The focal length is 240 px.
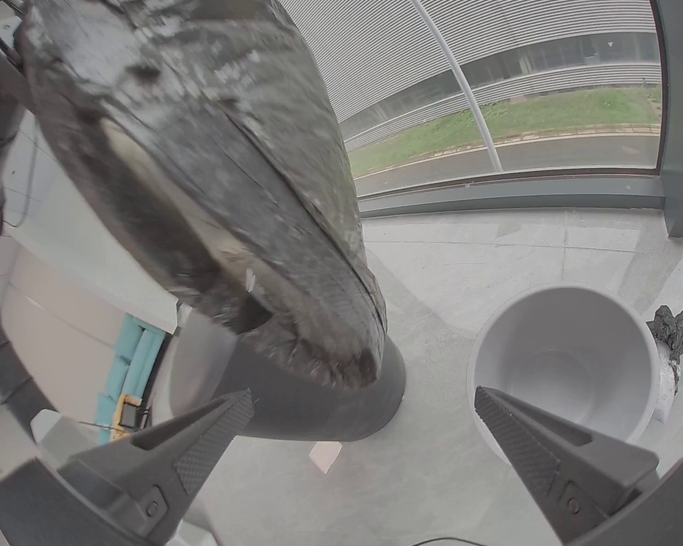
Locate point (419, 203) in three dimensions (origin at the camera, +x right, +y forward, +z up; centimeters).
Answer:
(25.1, 72.8, 22.8)

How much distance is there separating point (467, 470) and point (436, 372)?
0.223 meters

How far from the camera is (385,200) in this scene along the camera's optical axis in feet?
2.817

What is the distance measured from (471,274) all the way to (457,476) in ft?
1.511

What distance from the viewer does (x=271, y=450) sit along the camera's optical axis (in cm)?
70.1

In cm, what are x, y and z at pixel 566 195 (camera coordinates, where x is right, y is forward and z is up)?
(52.6, 39.7, 18.6)

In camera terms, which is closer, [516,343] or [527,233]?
[516,343]

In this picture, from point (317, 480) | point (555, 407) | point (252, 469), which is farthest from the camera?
point (252, 469)

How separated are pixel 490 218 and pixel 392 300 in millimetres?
361

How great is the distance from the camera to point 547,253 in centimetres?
42.2

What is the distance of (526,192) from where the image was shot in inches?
18.77

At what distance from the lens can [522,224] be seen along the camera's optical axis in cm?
49.2

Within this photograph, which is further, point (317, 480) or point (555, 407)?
point (317, 480)

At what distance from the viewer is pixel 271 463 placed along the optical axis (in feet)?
2.214

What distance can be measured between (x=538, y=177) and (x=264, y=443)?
1.215 m

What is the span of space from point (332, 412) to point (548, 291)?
366 millimetres

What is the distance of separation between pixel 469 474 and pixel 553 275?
17.68 inches

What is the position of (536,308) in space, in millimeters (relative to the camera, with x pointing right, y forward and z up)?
(263, 257, -48)

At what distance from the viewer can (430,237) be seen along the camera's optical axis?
0.686 metres

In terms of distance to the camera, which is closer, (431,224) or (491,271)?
(491,271)

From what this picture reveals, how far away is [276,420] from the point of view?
306 mm

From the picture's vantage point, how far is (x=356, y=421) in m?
0.406

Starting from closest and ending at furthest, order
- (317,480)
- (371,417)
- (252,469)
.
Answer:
(371,417)
(317,480)
(252,469)
